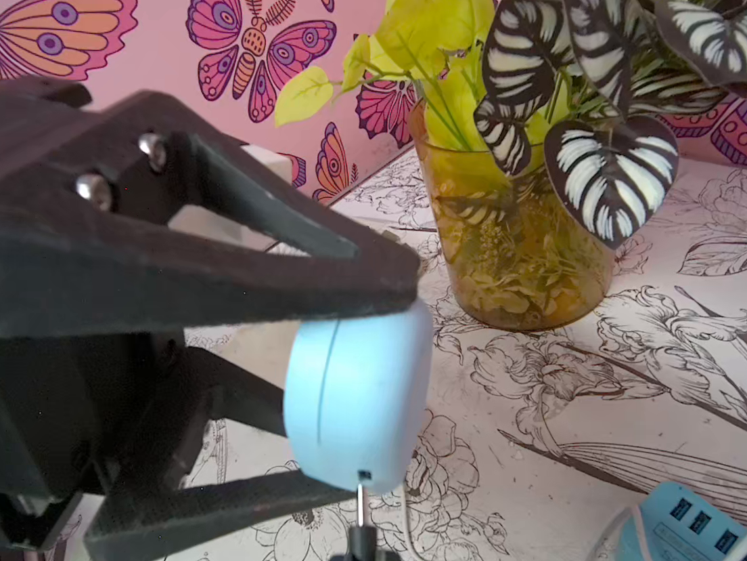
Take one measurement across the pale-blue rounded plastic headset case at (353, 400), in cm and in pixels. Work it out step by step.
Real size ≈ 3.7 cm
Endpoints: (341, 488), (366, 317)
Apparent size = √((366 − 341)² + (488 − 317)²) = 173 px
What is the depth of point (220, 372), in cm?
15.1
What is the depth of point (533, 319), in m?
0.389
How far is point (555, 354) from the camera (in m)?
0.373
